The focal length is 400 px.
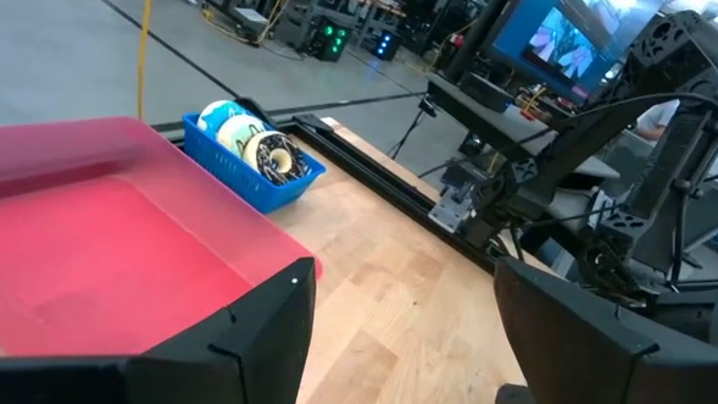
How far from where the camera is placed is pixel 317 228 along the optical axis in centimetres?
50.6

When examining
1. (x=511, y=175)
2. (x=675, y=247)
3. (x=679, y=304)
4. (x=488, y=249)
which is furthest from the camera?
(x=488, y=249)

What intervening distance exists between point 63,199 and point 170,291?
0.437 feet

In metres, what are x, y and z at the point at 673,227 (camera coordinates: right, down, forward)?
(0.317, 0.026, 0.387)

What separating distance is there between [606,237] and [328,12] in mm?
4720

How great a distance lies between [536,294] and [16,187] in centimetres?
41.0

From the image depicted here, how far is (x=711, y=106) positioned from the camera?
37.1cm

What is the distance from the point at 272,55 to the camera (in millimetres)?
4058

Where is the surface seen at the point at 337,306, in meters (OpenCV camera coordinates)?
(-0.022, 0.109, 0.410)

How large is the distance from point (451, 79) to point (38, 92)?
6.283ft

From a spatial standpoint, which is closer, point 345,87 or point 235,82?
point 235,82

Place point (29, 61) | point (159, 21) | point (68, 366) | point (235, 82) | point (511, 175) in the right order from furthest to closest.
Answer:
point (159, 21), point (235, 82), point (29, 61), point (511, 175), point (68, 366)

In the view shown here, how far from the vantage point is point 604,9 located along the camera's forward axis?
103.5cm

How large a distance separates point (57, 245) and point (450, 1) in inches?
229.92

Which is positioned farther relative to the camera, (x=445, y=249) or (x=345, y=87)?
(x=345, y=87)

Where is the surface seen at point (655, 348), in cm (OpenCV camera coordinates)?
(4.6, 2.2, 5.9)

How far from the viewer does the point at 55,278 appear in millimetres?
297

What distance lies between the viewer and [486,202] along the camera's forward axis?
614 millimetres

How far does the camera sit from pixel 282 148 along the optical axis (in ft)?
1.610

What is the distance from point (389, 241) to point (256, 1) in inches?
180.94

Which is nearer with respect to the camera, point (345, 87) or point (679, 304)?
point (679, 304)

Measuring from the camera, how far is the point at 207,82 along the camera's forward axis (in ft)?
9.264

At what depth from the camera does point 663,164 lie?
0.384 metres
